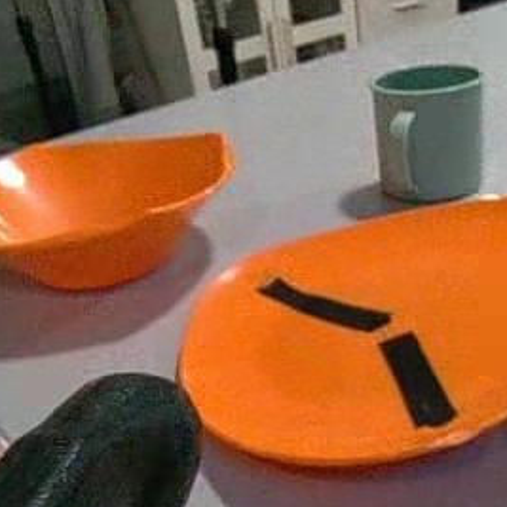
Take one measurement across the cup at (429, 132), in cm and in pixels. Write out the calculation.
True size ≈ 7.1 cm
Edges: (378, 132), (481, 132)
Size in pixels = 481 − 378 = 103 px
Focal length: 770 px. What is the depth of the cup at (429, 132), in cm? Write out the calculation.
Depth = focal length × true size ÷ size in pixels = 770 × 7.1 ÷ 103 = 53.1 cm
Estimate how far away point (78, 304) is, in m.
0.46
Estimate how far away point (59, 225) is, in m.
0.53
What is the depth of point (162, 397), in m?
0.09
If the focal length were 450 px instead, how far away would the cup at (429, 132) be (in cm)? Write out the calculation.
Depth = focal length × true size ÷ size in pixels = 450 × 7.1 ÷ 103 = 31.0 cm
